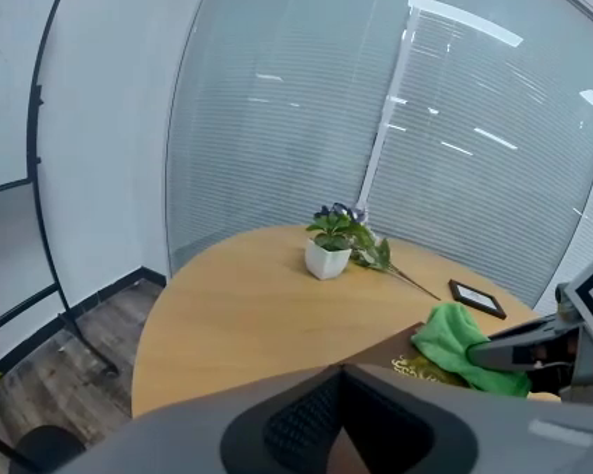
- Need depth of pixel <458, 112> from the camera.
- 0.632 meters
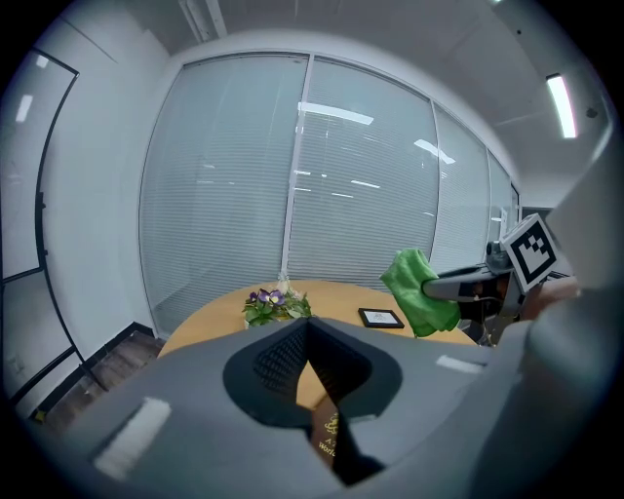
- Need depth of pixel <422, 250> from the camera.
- 0.953 meters
